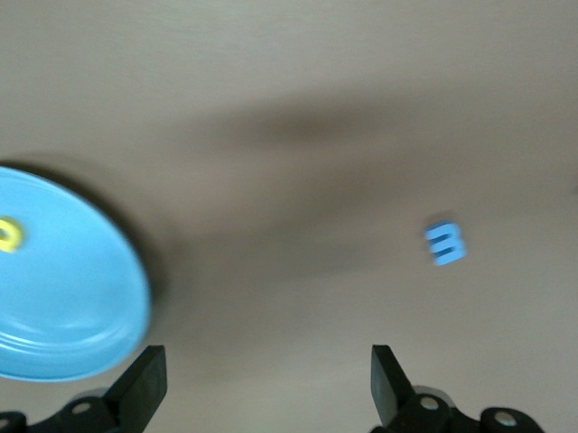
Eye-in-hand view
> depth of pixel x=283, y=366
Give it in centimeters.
34.1 cm.
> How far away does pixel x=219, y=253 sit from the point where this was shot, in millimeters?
285 mm.
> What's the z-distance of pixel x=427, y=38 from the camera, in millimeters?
222 mm.
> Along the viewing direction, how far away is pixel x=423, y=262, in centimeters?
29.4 cm.
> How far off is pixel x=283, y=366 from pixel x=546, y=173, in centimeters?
28.1 cm.
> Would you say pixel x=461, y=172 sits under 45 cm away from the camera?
Yes.
